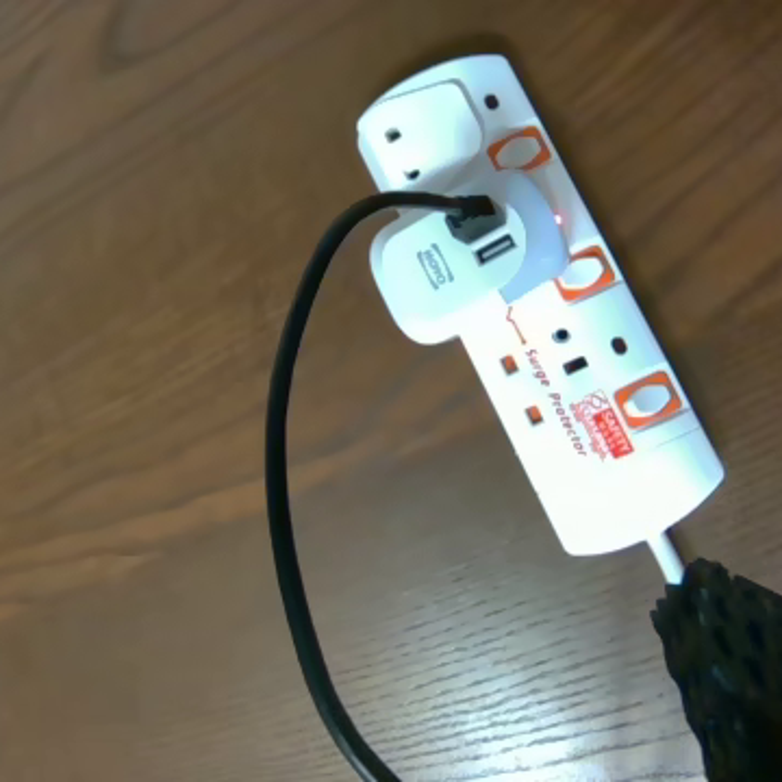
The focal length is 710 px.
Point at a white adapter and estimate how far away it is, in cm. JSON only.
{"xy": [518, 289], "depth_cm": 25.2}
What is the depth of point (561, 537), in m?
0.277
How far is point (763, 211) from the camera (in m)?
0.265
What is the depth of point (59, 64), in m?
0.391
